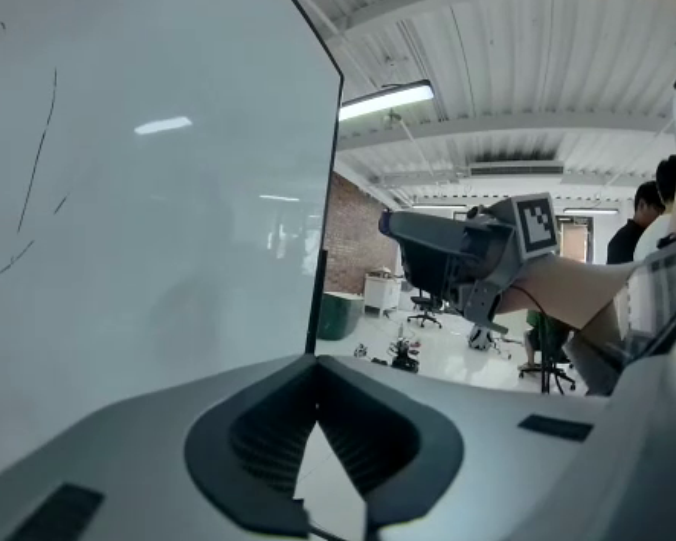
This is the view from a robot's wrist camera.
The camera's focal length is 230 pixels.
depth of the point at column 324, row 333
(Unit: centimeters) approximately 342.3 cm
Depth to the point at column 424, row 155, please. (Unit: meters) approximately 3.474 m
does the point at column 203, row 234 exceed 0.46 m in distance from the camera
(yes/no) no
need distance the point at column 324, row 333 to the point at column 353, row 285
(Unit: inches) approximately 56.8 in
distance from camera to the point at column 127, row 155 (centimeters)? approximately 17.7 cm
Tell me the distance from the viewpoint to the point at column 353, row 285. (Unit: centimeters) approximately 460.6 cm
